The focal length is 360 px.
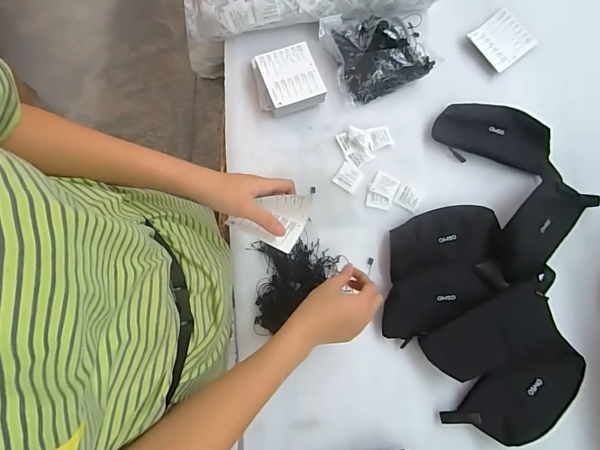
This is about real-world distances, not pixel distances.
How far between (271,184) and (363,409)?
1.128 ft

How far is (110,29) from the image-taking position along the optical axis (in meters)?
1.535

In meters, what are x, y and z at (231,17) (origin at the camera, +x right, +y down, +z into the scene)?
(-0.116, -0.350, 0.588)

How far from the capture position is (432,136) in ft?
2.013

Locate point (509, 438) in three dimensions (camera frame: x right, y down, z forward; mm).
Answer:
(286, 291, 506)

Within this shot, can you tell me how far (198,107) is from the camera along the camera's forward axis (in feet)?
4.690

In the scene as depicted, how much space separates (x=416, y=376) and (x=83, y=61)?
174.5 centimetres

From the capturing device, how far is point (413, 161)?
23.92 inches

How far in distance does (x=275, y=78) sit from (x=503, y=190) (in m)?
0.423

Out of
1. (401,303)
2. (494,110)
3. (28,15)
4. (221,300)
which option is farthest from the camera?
(28,15)

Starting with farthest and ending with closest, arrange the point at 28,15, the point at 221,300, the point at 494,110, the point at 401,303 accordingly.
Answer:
1. the point at 28,15
2. the point at 494,110
3. the point at 401,303
4. the point at 221,300

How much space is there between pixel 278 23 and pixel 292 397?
0.612 meters

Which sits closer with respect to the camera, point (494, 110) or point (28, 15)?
point (494, 110)

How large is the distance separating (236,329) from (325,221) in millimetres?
215

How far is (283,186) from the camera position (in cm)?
43.8

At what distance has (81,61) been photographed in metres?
1.502

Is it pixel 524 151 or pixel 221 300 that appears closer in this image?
pixel 221 300

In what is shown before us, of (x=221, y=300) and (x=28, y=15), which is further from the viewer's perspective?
(x=28, y=15)

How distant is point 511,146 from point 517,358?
33.3 cm

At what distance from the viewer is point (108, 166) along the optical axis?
14.02 inches

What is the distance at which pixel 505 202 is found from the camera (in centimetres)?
60.2

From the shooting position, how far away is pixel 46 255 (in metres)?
0.195

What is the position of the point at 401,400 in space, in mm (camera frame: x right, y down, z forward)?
(143, 247, 517)
